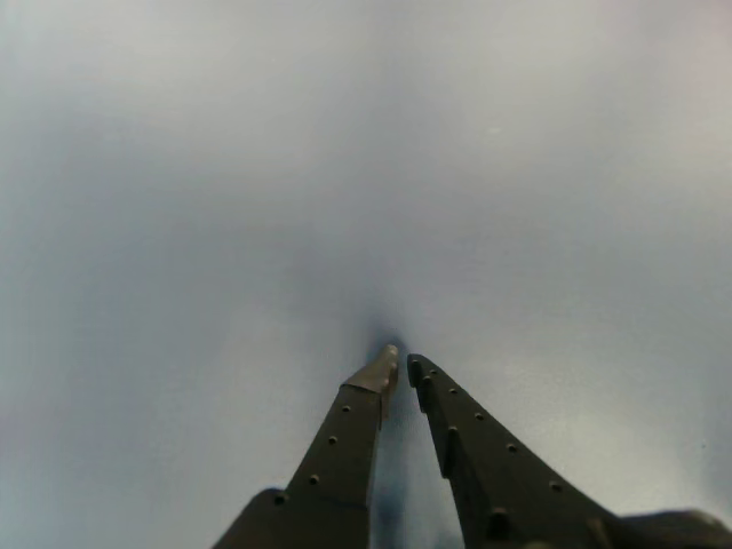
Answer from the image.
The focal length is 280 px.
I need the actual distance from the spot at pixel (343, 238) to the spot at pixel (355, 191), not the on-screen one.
2.0 cm
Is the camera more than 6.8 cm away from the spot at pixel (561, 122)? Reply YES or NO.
YES
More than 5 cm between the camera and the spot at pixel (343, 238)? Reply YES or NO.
YES
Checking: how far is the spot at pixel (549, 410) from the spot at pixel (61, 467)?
22.3 cm
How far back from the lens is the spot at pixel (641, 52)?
11.1 cm
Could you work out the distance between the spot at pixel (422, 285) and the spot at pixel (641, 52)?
13.1 cm
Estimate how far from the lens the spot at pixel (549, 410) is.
12.1 cm
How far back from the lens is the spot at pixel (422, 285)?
11.7 cm
